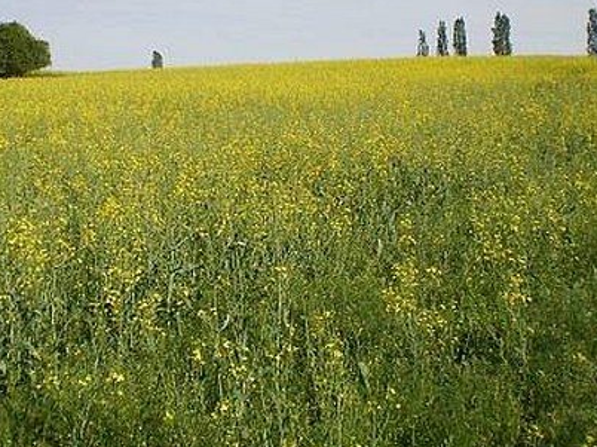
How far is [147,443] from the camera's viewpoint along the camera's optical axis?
16.4ft

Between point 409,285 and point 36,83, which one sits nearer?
point 409,285

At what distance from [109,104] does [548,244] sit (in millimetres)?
15931

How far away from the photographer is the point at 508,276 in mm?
7922

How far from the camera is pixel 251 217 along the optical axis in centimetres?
912

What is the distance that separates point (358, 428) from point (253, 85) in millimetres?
24544

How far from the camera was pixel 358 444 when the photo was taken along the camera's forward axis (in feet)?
15.0

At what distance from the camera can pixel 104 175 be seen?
11.8 m

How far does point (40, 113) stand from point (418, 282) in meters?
14.8

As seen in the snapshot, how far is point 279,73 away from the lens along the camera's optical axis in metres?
37.5

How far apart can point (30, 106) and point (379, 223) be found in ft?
49.2

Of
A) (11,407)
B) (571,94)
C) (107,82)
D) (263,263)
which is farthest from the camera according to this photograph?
(107,82)

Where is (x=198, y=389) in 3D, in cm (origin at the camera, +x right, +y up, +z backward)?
(-65, -108, -550)

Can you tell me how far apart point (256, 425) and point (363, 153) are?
8.85 meters

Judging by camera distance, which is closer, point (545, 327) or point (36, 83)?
point (545, 327)

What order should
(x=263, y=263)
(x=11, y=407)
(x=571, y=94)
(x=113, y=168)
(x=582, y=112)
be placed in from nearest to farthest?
(x=11, y=407)
(x=263, y=263)
(x=113, y=168)
(x=582, y=112)
(x=571, y=94)

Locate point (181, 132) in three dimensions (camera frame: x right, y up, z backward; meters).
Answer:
(-2.16, 1.68, -15.71)

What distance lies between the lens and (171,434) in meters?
5.02

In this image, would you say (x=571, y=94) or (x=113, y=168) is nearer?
(x=113, y=168)

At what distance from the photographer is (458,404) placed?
566 cm

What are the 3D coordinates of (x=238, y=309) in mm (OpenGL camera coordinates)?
(-501, -716, -7073)

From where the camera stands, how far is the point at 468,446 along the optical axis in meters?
5.22

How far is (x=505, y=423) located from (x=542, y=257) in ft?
11.8
